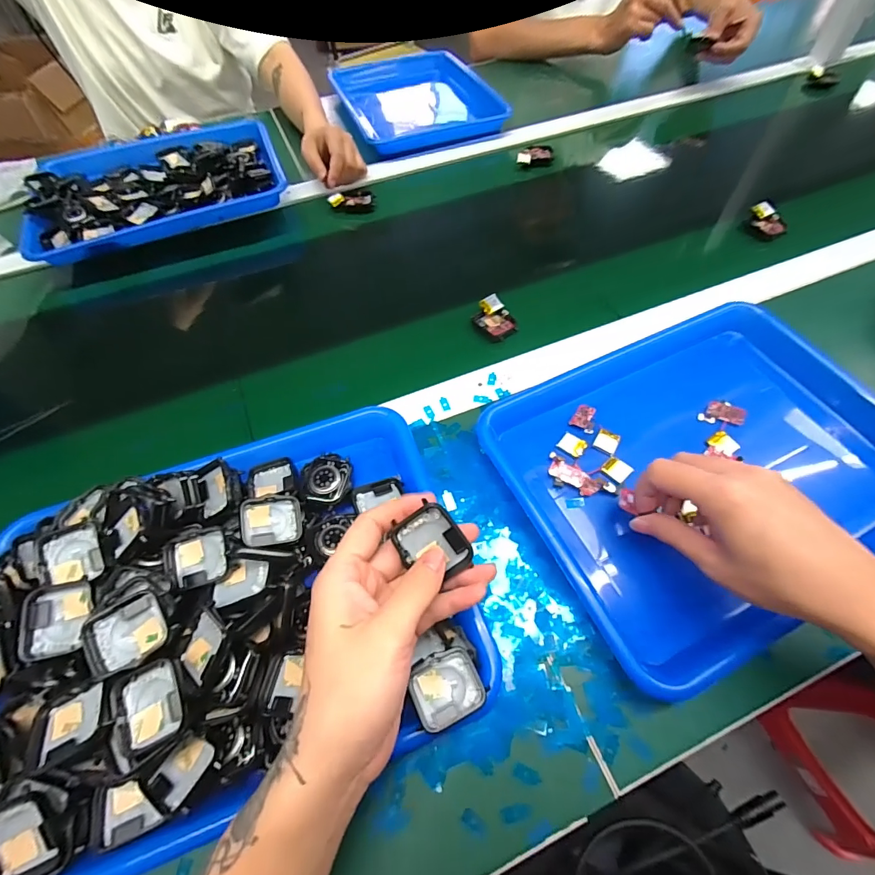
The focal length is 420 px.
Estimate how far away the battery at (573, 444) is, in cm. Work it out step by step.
Opposite edges: (560, 438), (584, 453)
Physical span ~ 2.4 cm
Span in pixels = sqrt((584 - 560)**2 + (453 - 438)**2) = 28 px
Distance from the camera = focal length * physical span / span in pixels = 420 * 2.4 / 28 = 36.0 cm
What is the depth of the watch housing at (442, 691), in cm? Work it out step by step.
Opposite edges: (429, 657), (459, 722)
Physical span ~ 4.5 cm
Span in pixels = sqrt((459 - 429)**2 + (722 - 657)**2) = 72 px
Distance from the camera = focal length * physical span / span in pixels = 420 * 4.5 / 72 = 26.2 cm
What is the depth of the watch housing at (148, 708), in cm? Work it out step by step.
Opposite edges: (148, 667), (148, 751)
Physical span ~ 4.9 cm
Span in pixels = 751 - 667 = 84 px
Distance from the camera = focal length * physical span / span in pixels = 420 * 4.9 / 84 = 24.5 cm
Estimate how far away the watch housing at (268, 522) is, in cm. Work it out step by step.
Opposite edges: (239, 522), (303, 522)
Physical span ~ 4.8 cm
Span in pixels = 303 - 239 = 64 px
Distance from the camera = focal length * physical span / span in pixels = 420 * 4.8 / 64 = 31.5 cm
